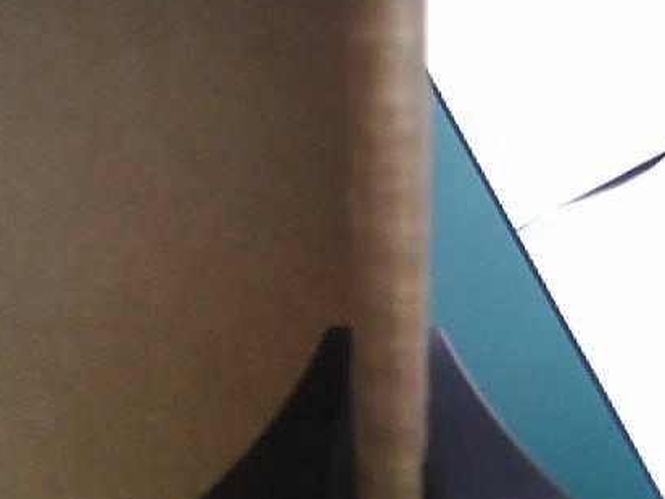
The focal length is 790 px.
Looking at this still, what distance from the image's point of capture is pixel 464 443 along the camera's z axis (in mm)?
88

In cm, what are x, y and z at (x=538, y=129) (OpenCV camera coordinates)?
(10.3, -6.0, 39.1)

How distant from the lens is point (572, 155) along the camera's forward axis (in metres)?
0.39

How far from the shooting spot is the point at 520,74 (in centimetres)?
39.2

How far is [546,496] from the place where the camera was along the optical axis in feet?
0.26

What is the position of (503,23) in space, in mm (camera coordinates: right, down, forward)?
(87, -115, 394)

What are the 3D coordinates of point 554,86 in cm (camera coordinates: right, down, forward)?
(11.3, -8.3, 39.3)

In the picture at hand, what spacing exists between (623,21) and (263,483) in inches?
15.02

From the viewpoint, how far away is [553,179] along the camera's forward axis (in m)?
0.39

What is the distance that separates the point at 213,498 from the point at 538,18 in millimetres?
366

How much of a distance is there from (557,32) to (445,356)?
1.077 ft

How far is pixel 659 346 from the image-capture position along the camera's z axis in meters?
0.39

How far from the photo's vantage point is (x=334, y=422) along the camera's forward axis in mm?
92

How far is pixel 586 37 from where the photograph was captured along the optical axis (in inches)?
15.60

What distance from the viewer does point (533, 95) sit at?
15.44 inches
